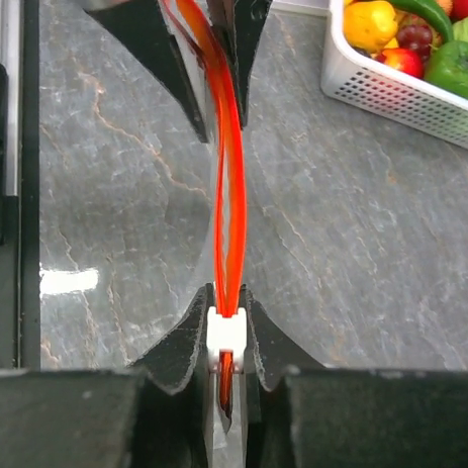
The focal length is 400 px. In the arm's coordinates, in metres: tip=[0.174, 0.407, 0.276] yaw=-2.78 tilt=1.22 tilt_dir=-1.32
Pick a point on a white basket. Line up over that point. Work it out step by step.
White basket: pixel (354, 80)
Going straight down, the gripper lands at: (147, 350)
Gap right in the image: about 0.222 m
Gap up in the image: about 0.321 m
Image right, in the arm's axes = (cos(yaw), sin(yaw)) = (cos(-2.78), sin(-2.78)) = (-0.935, -0.354)
Image up, in the arm's axes = (-sin(yaw), cos(yaw)) = (0.354, -0.935)
Move = gap right * image right + gap up * image up = 0.222 * (-0.935, -0.354) + 0.321 * (0.354, -0.935) = (-0.094, -0.379) m
Target = tip + move = (0.174, 0.407) + (-0.094, -0.379) = (0.080, 0.028) m
Distance to move = sqrt((-0.094)^2 + (-0.379)^2) = 0.390 m
Already lined up (within 0.02 m)? 0.390 >= 0.02, so no
